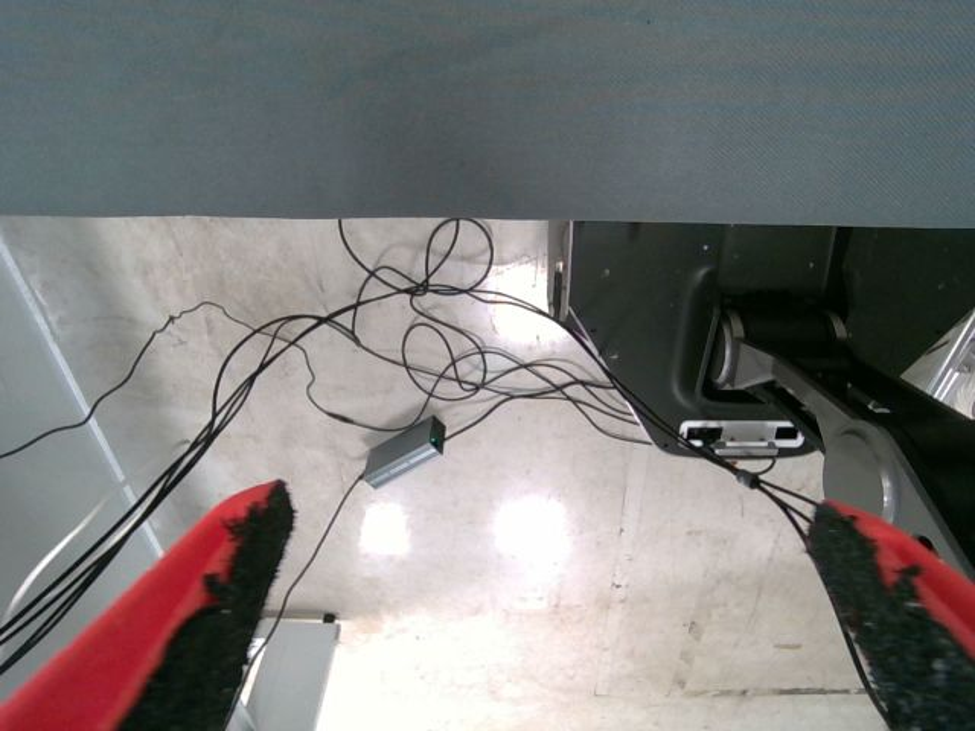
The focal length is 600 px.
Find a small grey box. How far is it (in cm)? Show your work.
Location: (404, 453)
Edge pixels: (363, 475), (445, 429)
Apparent span = sqrt((445 - 363)^2 + (475 - 429)^2) = 94 px
Physical span ≈ 22.5 cm
Distance from the camera = focal length * physical span / apparent span = 600 * 22.5 / 94 = 143.6 cm
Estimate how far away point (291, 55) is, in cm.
18.5
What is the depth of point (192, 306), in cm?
126.3
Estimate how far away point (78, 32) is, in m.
0.183
